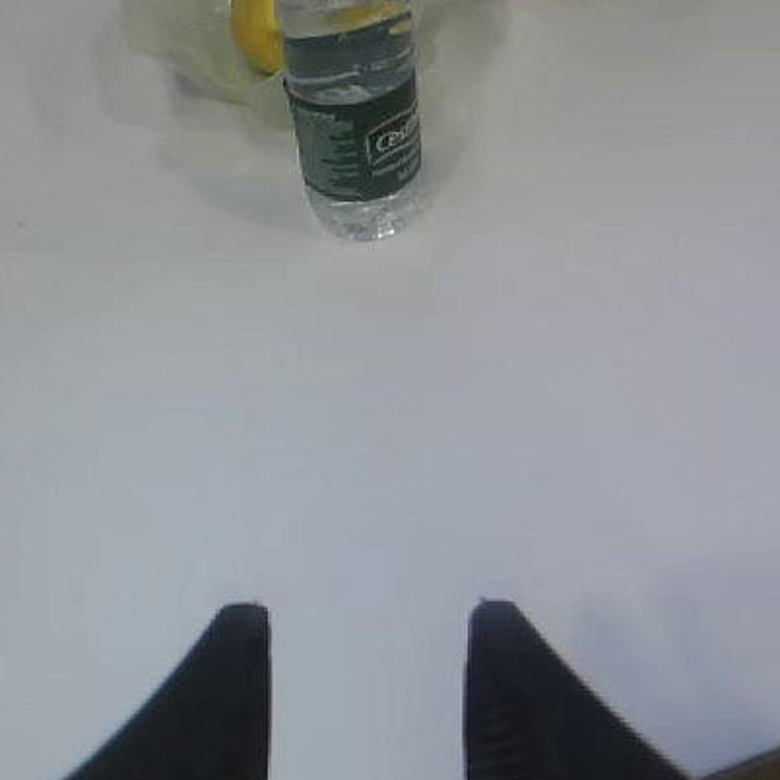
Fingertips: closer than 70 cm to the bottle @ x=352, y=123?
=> Yes
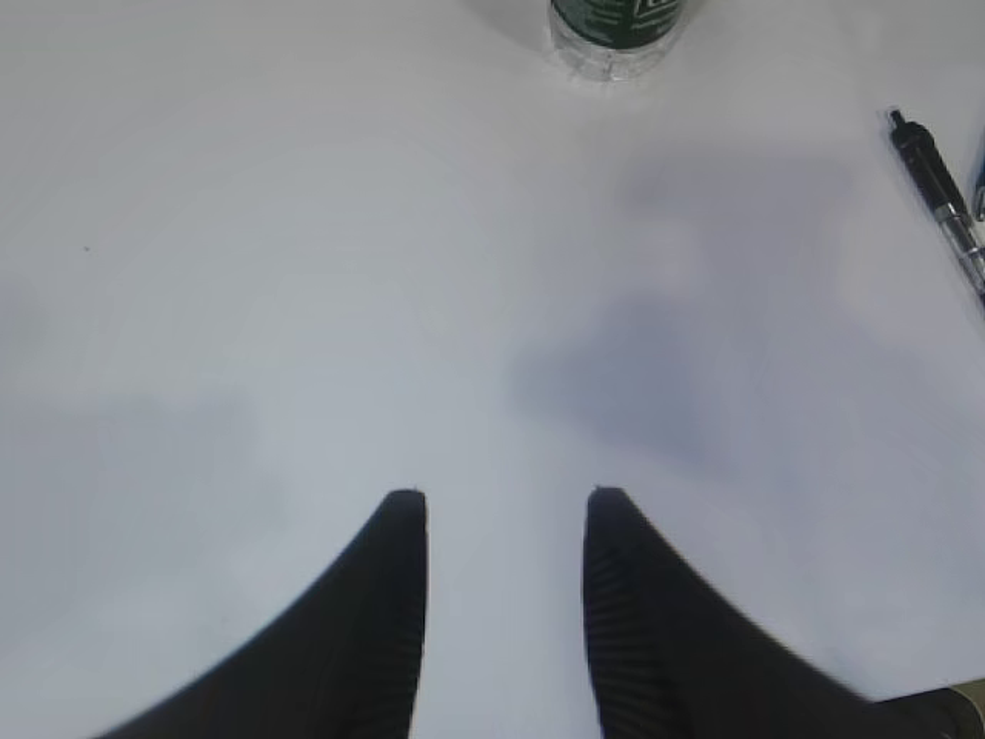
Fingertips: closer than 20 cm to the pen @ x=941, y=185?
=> No
